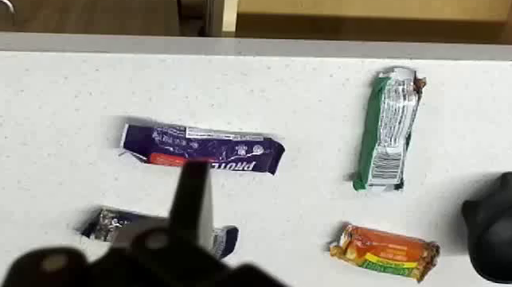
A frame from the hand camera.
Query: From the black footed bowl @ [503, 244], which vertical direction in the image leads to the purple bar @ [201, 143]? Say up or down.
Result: Up.
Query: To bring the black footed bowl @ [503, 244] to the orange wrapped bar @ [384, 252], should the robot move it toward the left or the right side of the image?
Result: Left.
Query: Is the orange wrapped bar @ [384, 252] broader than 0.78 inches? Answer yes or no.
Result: Yes.
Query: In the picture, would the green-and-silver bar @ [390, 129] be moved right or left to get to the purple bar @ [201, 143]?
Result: Left.
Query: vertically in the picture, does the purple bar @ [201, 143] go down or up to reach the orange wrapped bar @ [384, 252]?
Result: Down.
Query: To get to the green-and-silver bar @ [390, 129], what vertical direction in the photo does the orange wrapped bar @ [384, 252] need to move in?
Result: Up.
